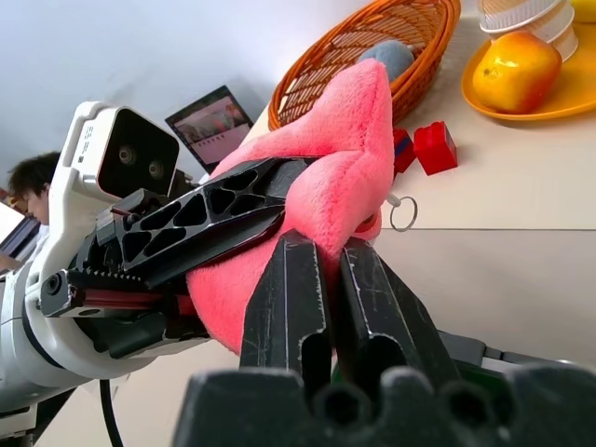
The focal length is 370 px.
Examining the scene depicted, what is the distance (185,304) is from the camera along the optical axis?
126 mm

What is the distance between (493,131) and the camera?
0.356 metres

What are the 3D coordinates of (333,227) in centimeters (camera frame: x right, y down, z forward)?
(1.0, 0.1, 9.4)

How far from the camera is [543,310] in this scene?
235mm

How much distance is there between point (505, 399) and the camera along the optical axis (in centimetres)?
5.3

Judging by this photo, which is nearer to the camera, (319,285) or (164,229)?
(319,285)

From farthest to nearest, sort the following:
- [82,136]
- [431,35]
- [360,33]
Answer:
[360,33], [431,35], [82,136]

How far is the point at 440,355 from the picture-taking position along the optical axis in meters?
0.065

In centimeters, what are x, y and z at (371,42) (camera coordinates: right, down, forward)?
(12.0, -27.9, 56.6)

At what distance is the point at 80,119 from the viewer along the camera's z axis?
0.531ft

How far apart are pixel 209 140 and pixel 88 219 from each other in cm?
85.4

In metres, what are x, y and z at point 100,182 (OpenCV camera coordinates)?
(-0.080, -0.016, 0.150)

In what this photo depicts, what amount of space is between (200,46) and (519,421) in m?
0.899

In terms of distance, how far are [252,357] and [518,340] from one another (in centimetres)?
23.2

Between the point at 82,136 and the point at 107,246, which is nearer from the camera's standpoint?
the point at 107,246

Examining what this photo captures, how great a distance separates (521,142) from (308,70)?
0.370 metres

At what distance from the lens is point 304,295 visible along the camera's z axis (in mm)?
68

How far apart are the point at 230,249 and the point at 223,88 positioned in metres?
0.762

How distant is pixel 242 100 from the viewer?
0.892 metres

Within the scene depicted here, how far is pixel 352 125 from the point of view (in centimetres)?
10.5

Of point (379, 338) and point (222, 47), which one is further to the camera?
point (222, 47)

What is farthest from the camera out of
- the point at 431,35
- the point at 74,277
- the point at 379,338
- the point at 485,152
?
the point at 431,35

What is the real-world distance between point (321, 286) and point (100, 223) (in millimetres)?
112
